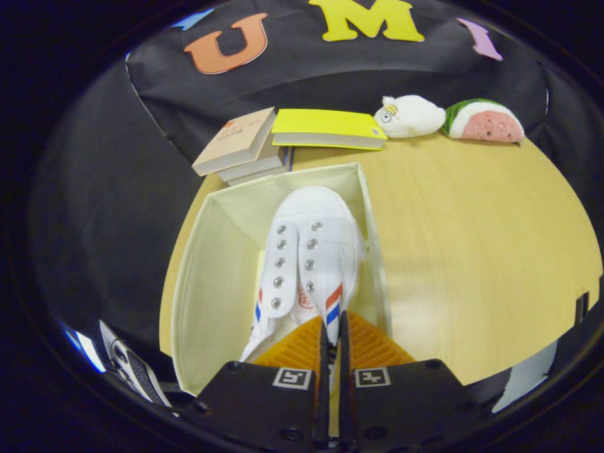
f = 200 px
Q1. What's the depth of the open box seen at (204, 276) in this frame?
A1. 22.6 centimeters

Q2. Please identify which of the point at (253, 234) and the point at (268, 153) is nearest the camera.
A2. The point at (253, 234)

Q3. How far would I have to move to get from the point at (372, 331) to the open box seen at (204, 276) in a straight line?
A3. 20.6 centimeters

Q4. Say which is nearer to the lens: the point at (437, 296) or the point at (372, 331).
A4. The point at (372, 331)

Q5. Camera distance of the point at (215, 166)?
A5. 41.7 centimeters

Q6. farther from camera: the point at (406, 222) or the point at (287, 169)?
A6. The point at (287, 169)

